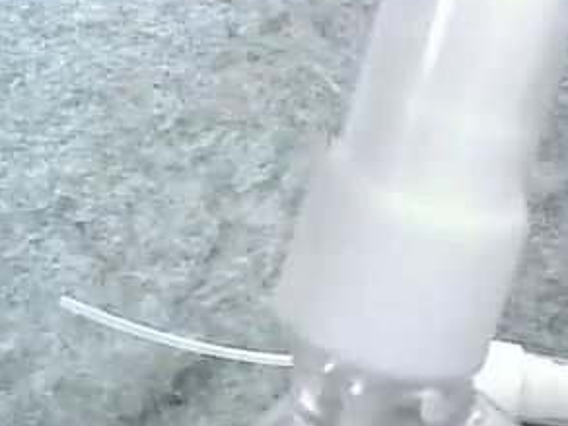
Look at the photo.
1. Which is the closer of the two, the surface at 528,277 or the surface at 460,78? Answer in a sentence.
The surface at 460,78 is closer.
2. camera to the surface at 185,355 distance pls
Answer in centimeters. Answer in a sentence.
The camera is 25.7 centimeters from the surface at 185,355.
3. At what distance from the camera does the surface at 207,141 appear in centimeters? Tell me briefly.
Depth: 31.0 centimeters.
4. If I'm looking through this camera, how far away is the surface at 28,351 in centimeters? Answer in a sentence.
The surface at 28,351 sits about 26.4 centimeters away.
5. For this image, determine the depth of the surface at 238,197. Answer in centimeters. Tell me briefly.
Roughly 29.3 centimeters from the viewpoint.
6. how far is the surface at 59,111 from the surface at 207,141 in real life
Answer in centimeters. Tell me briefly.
5.4 centimeters
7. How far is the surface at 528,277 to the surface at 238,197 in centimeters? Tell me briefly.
Roughly 9.7 centimeters in a straight line.
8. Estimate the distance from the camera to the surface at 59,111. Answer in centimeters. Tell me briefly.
Somewhere near 32.4 centimeters.
